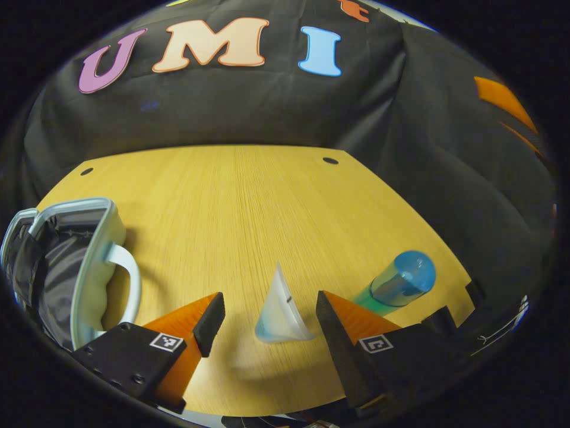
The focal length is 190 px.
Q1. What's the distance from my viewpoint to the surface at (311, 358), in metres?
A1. Relative to the camera, the surface at (311, 358) sits at a depth of 0.147 m.

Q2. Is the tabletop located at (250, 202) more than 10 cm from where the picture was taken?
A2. yep

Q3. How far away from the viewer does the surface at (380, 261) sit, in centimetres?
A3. Measured from the camera, the surface at (380, 261) is 27.9 cm away.

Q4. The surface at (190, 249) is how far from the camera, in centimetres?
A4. The estimated depth of the surface at (190, 249) from the camera is 23.7 cm.

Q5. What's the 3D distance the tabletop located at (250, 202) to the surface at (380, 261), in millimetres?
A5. A string stretched from the tabletop located at (250, 202) to the surface at (380, 261) would measure 258 mm.

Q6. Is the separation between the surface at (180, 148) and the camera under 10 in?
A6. nope

